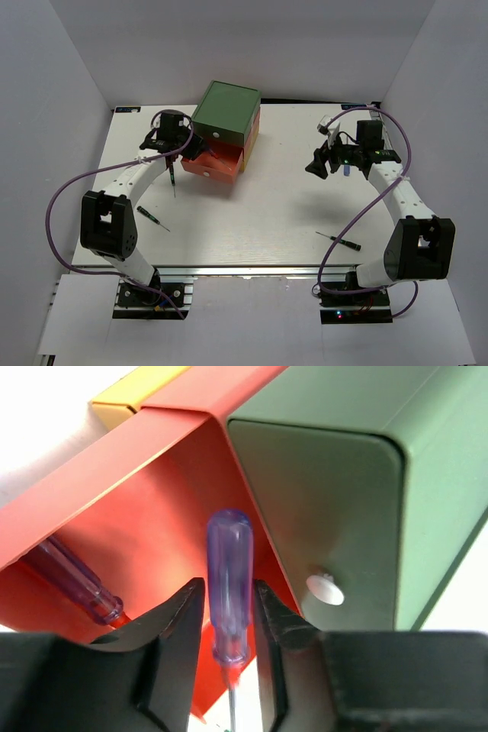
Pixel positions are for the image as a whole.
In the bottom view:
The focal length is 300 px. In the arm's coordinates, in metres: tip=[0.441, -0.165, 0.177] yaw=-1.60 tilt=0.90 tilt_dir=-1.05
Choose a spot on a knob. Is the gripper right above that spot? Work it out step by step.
Knob: at (326, 588)
Where the gripper would land: (227, 585)
Error right in the image ~ 0.036 m
Error up in the image ~ -0.004 m
Image right, in the arm's axes = (cos(yaw), sin(yaw)) = (cos(-1.60), sin(-1.60)) = (-0.029, -1.000)
Image up, in the arm's axes = (-sin(yaw), cos(yaw)) = (1.000, -0.029)
Move = error right * image right + error up * image up = 0.036 * (-0.029, -1.000) + (-0.004) * (1.000, -0.029) = (-0.005, -0.036) m
Goal = tip + move = (0.441, -0.165) + (-0.005, -0.036) = (0.436, -0.201) m
Distance to move = sqrt((-0.005)**2 + (-0.036)**2) = 0.036 m
Lined up (within 0.02 m)? 0.036 >= 0.02, so no
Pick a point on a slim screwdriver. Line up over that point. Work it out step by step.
Slim screwdriver: at (229, 587)
Where the gripper would land: (227, 585)
Error right in the image ~ -0.007 m
Error up in the image ~ 0.006 m
Image right, in the arm's axes = (cos(yaw), sin(yaw)) = (cos(-1.60), sin(-1.60)) = (-0.029, -1.000)
Image up, in the arm's axes = (-sin(yaw), cos(yaw)) = (1.000, -0.029)
Move = error right * image right + error up * image up = -0.007 * (-0.029, -1.000) + 0.006 * (1.000, -0.029) = (0.006, 0.007) m
Goal = tip + move = (0.441, -0.165) + (0.006, 0.007) = (0.447, -0.158) m
Distance to move = sqrt(0.006**2 + 0.007**2) = 0.009 m
Lined up already (within 0.02 m)? 0.009 < 0.02, so yes
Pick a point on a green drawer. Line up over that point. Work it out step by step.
Green drawer: at (336, 495)
Where the gripper would land: (227, 585)
Error right in the image ~ 0.010 m
Error up in the image ~ 0.052 m
Image right, in the arm's axes = (cos(yaw), sin(yaw)) = (cos(-1.60), sin(-1.60)) = (-0.029, -1.000)
Image up, in the arm's axes = (-sin(yaw), cos(yaw)) = (1.000, -0.029)
Move = error right * image right + error up * image up = 0.010 * (-0.029, -1.000) + 0.052 * (1.000, -0.029) = (0.052, -0.012) m
Goal = tip + move = (0.441, -0.165) + (0.052, -0.012) = (0.493, -0.177) m
Distance to move = sqrt(0.052**2 + (-0.012)**2) = 0.053 m
Lined up already (within 0.02 m)? 0.053 >= 0.02, so no
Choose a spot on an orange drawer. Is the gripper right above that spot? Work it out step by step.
Orange drawer: at (160, 511)
Where the gripper would land: (227, 585)
Error right in the image ~ 0.016 m (measured in the arm's xy plane; from this camera angle, the point appears left of the landing spot)
Error up in the image ~ 0.016 m
Image right, in the arm's axes = (cos(yaw), sin(yaw)) = (cos(-1.60), sin(-1.60)) = (-0.029, -1.000)
Image up, in the arm's axes = (-sin(yaw), cos(yaw)) = (1.000, -0.029)
Move = error right * image right + error up * image up = 0.016 * (-0.029, -1.000) + 0.016 * (1.000, -0.029) = (0.016, -0.016) m
Goal = tip + move = (0.441, -0.165) + (0.016, -0.016) = (0.457, -0.181) m
Distance to move = sqrt(0.016**2 + (-0.016)**2) = 0.023 m
Lined up (within 0.02 m)? 0.023 >= 0.02, so no
